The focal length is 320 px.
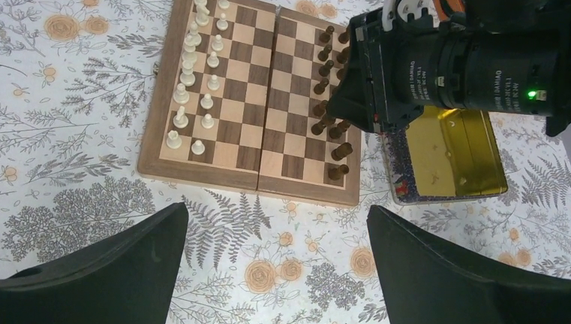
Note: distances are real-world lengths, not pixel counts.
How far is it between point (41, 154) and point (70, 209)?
74mm

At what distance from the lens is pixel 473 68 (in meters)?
0.207

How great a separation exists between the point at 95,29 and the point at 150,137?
0.180 metres

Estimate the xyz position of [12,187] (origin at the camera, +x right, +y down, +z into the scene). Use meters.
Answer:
(-0.304, 0.028, 0.353)

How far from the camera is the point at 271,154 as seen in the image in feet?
1.392

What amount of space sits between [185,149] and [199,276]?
154 mm

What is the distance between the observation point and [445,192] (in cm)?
51.4

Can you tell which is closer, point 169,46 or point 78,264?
point 78,264

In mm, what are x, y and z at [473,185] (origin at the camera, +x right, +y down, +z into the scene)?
(305, 38, 522)

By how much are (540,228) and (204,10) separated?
65.2 cm

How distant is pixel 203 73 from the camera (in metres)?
0.431

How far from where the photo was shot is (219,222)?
0.406 metres

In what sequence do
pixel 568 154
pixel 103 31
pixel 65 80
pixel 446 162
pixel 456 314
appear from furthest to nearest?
pixel 568 154
pixel 446 162
pixel 103 31
pixel 65 80
pixel 456 314

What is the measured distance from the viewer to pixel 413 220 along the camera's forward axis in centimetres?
48.8

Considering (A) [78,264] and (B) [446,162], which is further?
(B) [446,162]

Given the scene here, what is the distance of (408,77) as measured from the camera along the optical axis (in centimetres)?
24.5

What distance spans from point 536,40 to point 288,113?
0.300 metres

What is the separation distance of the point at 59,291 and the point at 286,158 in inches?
14.62

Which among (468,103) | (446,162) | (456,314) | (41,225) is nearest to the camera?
(456,314)

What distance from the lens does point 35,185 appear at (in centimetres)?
36.0

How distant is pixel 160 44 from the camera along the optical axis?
0.452 metres

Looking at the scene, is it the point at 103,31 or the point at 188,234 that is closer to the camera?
the point at 188,234

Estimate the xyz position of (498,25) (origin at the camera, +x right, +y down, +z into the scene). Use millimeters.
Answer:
(118, -75, 179)
